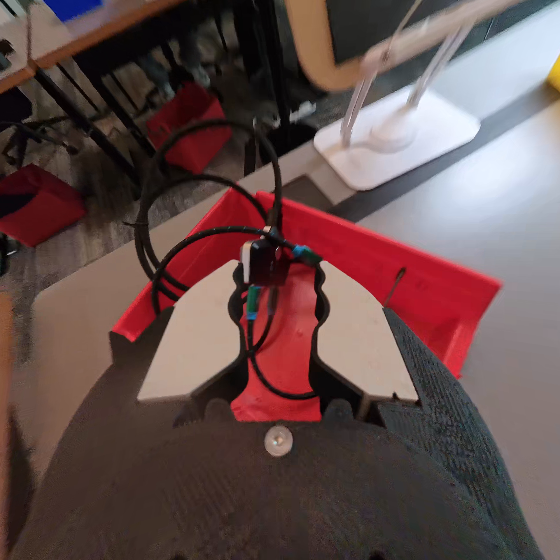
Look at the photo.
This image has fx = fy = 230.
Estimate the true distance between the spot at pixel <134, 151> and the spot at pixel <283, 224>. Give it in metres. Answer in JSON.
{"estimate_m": 2.078}

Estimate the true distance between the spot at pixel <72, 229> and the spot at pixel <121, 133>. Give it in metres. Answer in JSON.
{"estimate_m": 0.938}

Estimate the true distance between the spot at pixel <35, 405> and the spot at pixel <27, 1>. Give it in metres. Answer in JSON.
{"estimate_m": 3.470}

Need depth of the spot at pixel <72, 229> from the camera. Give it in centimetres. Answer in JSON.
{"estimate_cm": 158.3}

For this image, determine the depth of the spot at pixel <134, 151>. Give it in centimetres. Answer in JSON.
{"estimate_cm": 179.1}

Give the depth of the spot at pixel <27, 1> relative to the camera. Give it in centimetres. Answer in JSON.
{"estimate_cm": 196.0}

